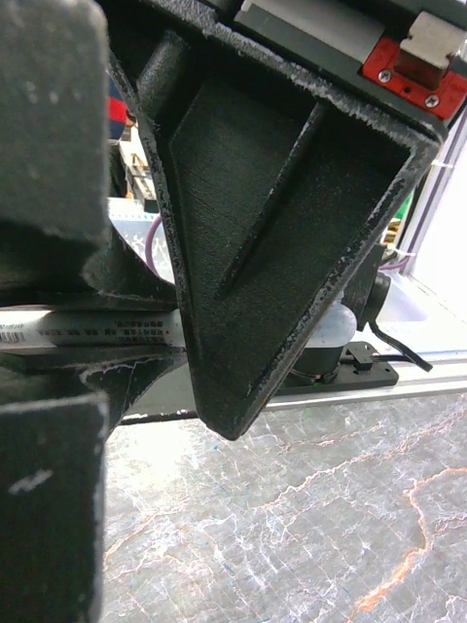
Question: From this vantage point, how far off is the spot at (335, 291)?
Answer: roughly 9.3 centimetres

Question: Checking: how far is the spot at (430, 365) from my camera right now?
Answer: roughly 43.6 centimetres

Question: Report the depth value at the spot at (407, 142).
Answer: roughly 7.9 centimetres

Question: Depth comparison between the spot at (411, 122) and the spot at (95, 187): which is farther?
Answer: the spot at (411, 122)

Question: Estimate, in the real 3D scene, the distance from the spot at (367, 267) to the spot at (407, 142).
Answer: roughly 26.2 centimetres

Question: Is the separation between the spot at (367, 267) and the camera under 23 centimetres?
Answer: no

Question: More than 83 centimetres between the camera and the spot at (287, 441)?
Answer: no

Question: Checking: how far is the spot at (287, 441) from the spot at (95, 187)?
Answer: roughly 33.6 centimetres

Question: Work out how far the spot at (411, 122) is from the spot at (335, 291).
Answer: roughly 3.5 centimetres

